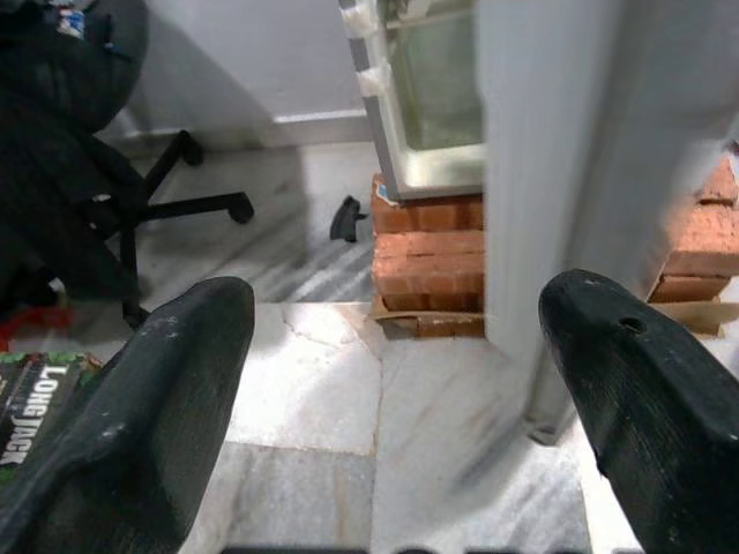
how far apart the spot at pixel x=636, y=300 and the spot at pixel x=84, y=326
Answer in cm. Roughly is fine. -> 124 centimetres
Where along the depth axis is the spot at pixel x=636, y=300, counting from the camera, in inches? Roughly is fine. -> 3 inches
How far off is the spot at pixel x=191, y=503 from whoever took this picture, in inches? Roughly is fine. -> 3 inches
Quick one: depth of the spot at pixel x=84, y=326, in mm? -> 1089 millimetres
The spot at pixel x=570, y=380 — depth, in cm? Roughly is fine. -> 9 centimetres
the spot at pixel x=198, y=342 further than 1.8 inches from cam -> yes
